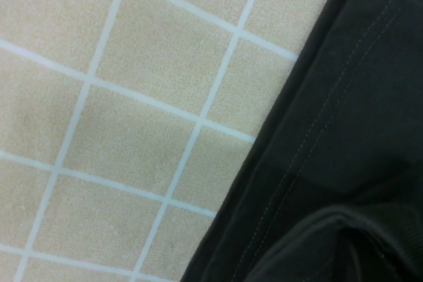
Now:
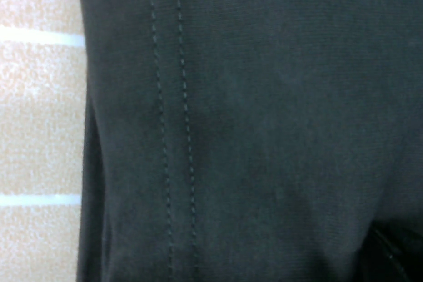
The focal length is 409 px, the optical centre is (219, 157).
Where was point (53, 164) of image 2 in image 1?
[241, 113]
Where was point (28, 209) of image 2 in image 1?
[219, 133]
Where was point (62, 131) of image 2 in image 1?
[253, 97]
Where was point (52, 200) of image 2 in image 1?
[233, 133]
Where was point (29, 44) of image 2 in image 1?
[258, 46]
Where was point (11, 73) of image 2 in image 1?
[242, 58]
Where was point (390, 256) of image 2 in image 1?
on the gripper
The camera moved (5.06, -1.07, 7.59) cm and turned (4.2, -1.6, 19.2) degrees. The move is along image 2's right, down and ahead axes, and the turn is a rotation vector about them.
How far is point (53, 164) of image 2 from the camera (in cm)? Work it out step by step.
In image 1: (241, 113)
Lens distortion: small
With the camera's turn undone = (241, 113) rotated by (-4.2, 1.6, -19.2) degrees = (241, 136)
Shift in x = 241 − 53 = 188 px
Pixels from centre = 241 − 219 = 22 px
Depth = (focal length × move right − pixels from centre × move ahead) / shift = (409 × 5.06 − 22 × 7.59) / 188 = (2069.54 − 166.98) / 188 = 1902.56 / 188 = 10.1 cm
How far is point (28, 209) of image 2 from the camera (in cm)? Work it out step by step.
In image 1: (219, 133)
Lens distortion: small
With the camera's turn undone = (219, 133) rotated by (-4.2, 1.6, -19.2) degrees = (227, 162)
Shift in x = 227 − 28 = 199 px
Pixels from centre = 227 − 219 = 8 px
Depth = (focal length × move right − pixels from centre × move ahead) / shift = (409 × 5.06 − 8 × 7.59) / 199 = (2069.54 − 60.72) / 199 = 2008.82 / 199 = 10.1 cm
